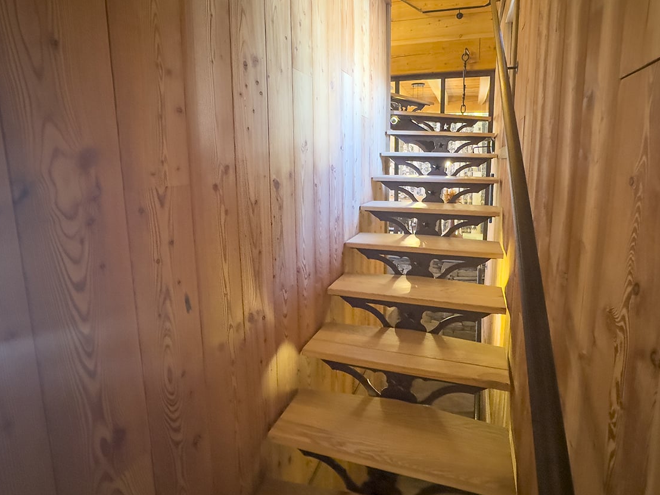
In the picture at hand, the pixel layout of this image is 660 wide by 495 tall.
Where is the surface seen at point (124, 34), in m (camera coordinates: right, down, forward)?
(-0.44, -0.47, 0.80)

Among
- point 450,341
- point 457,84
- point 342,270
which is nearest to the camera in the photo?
point 450,341

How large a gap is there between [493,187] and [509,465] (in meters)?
2.99

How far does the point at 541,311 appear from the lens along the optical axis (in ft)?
1.86

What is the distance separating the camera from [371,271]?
3.06 metres

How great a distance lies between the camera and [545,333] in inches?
21.5

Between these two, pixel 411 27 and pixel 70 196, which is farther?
pixel 411 27

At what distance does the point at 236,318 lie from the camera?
128 centimetres

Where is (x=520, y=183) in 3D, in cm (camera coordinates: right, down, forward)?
(45, -15, 79)

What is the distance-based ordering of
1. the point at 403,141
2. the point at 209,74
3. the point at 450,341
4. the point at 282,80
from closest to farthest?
the point at 209,74 → the point at 282,80 → the point at 450,341 → the point at 403,141

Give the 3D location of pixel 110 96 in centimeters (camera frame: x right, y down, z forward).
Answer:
(-46, -32, 78)

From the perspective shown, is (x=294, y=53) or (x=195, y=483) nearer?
(x=195, y=483)

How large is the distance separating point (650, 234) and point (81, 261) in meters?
0.98

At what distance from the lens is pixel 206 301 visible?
1132 millimetres

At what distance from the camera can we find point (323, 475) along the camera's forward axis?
2.18m

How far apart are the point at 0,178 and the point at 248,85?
2.53ft

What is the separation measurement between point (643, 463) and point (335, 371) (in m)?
2.00

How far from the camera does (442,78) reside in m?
4.52

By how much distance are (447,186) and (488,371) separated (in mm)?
1371

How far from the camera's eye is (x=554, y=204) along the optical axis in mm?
981

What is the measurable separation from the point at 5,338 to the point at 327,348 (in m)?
1.24

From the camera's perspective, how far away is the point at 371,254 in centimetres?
222

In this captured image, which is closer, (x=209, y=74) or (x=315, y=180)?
(x=209, y=74)
